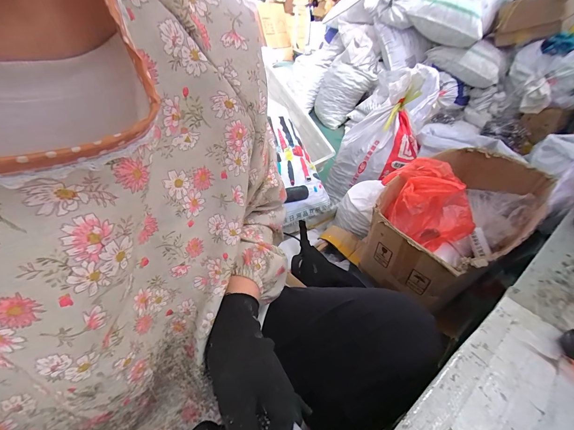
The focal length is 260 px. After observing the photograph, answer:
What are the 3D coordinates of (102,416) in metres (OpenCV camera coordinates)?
(-0.136, 0.149, 0.193)

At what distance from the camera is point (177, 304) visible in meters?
0.234

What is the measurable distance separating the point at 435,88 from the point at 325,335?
1472 mm

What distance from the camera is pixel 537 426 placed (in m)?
0.226

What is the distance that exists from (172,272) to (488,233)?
79.1 cm

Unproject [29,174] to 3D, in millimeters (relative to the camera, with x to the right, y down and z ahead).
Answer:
(-94, -15, 95)

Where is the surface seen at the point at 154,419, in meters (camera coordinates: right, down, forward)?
(-0.126, 0.196, 0.249)

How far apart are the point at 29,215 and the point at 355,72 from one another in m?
2.789

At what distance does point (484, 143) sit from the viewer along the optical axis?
37.95 inches

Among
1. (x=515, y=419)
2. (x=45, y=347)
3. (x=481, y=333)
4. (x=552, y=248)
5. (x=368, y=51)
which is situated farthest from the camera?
(x=368, y=51)

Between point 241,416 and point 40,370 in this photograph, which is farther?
point 241,416

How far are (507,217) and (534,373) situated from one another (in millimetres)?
538

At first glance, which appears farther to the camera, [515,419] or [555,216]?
[555,216]

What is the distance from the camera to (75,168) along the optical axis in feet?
0.339

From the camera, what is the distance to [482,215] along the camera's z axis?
717 millimetres

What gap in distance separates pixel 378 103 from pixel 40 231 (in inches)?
101.38

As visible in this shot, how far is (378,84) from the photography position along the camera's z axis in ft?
7.795

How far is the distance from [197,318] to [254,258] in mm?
84

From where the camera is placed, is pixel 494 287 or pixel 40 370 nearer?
pixel 40 370

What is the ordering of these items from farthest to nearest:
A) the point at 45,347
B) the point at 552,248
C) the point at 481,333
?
the point at 552,248 > the point at 481,333 > the point at 45,347

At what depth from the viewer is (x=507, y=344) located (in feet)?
0.911

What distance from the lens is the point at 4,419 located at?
17.2 cm

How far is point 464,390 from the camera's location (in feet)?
0.793
